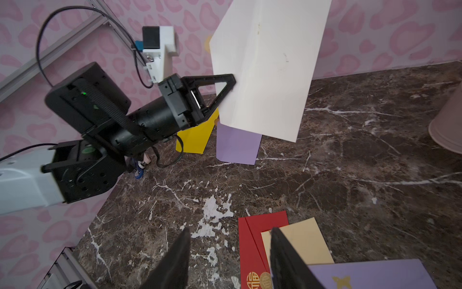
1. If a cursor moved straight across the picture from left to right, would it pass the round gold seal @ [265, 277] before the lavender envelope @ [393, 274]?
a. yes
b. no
a. yes
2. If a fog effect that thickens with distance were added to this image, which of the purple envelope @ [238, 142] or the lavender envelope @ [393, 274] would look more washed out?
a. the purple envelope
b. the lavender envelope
a. the purple envelope
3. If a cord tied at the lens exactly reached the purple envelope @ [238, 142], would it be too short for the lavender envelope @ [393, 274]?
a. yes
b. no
b. no
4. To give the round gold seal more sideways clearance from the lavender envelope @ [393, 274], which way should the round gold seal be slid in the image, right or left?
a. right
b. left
b. left
